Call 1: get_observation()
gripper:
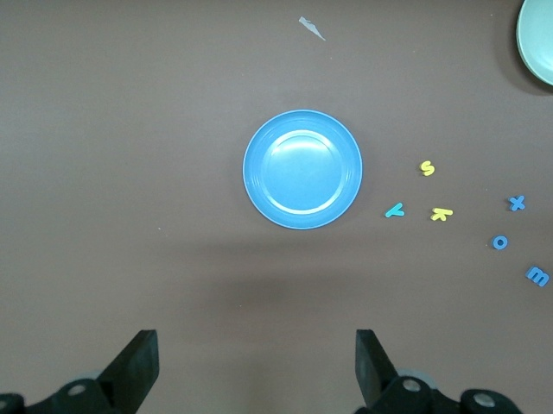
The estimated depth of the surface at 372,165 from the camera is 22.8 inches.
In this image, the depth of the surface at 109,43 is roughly 21.8 inches.
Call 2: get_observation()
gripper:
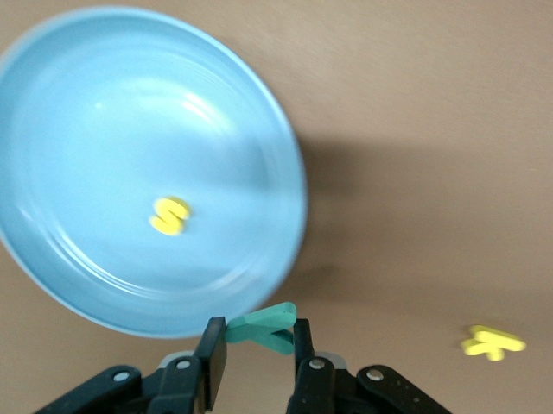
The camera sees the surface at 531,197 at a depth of 8.1 inches.
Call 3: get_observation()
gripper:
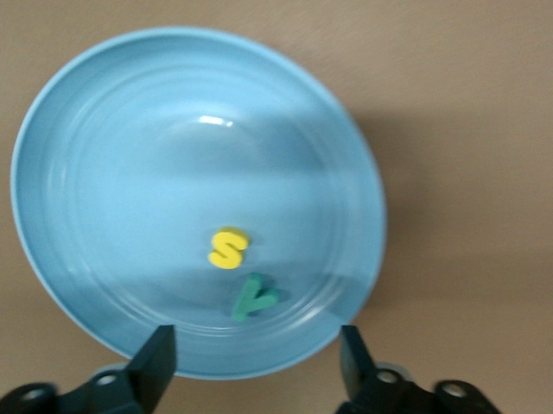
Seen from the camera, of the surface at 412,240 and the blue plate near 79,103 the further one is the surface at 412,240.
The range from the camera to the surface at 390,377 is 4.2 inches.
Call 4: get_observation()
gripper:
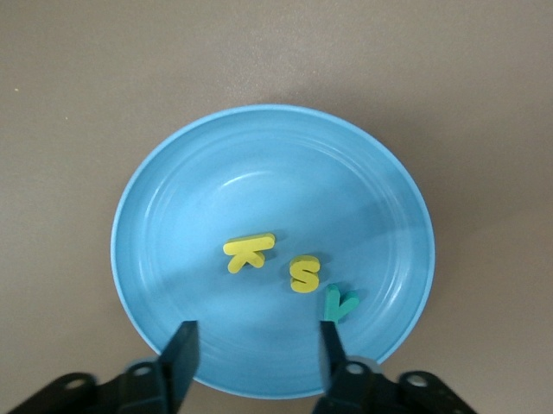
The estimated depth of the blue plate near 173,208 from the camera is 8.3 inches.
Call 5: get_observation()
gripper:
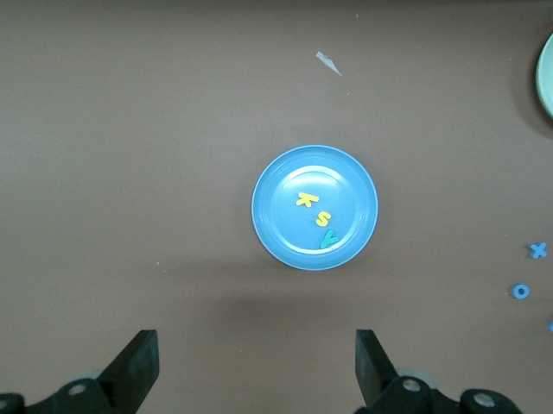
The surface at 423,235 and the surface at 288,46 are 15.0 inches apart.
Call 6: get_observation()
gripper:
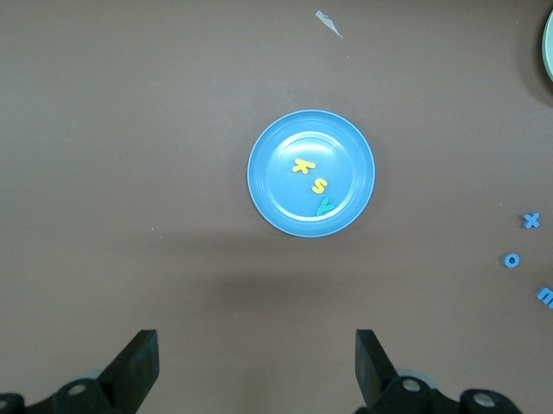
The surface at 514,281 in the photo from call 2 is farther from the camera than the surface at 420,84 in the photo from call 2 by 1.3 inches.
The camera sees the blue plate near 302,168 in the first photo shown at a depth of 22.6 inches.
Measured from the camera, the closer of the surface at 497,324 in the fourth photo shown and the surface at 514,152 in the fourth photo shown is the surface at 514,152 in the fourth photo shown.
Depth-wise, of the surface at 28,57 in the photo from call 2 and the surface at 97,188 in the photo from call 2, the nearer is the surface at 28,57 in the photo from call 2.
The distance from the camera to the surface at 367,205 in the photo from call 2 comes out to 8.5 inches.
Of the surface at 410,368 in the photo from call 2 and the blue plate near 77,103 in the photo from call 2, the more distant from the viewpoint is the surface at 410,368 in the photo from call 2.
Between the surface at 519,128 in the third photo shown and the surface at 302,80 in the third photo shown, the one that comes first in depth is the surface at 302,80 in the third photo shown.
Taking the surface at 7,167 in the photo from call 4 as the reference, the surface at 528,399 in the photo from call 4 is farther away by 1.9 inches.
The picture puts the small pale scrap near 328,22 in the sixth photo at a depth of 20.3 inches.
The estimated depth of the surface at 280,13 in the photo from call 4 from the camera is 7.5 inches.
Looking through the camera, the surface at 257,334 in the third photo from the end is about 9.4 inches away.
